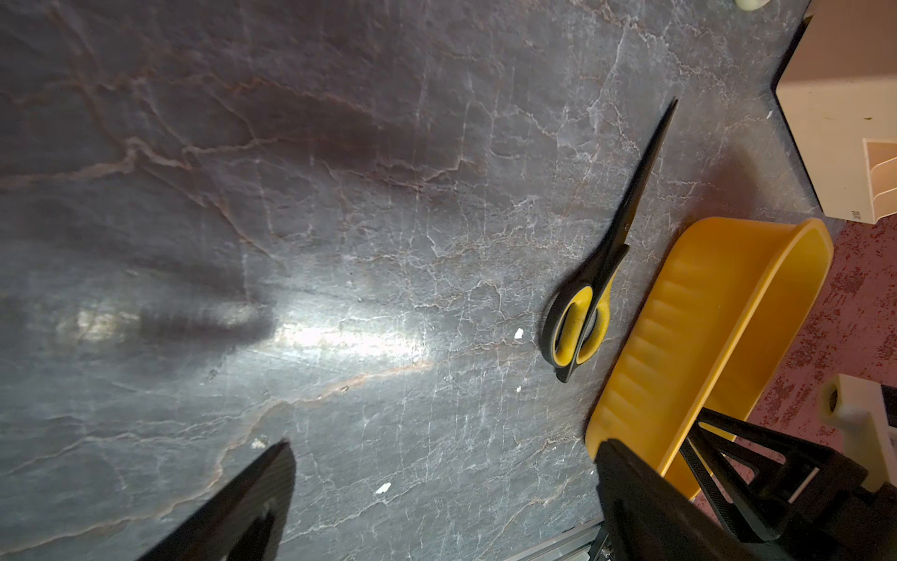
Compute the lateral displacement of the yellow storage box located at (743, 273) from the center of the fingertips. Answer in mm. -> Estimate: 193 millimeters to the right.
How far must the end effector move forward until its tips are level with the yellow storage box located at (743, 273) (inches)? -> 4.7 inches along the approach axis.
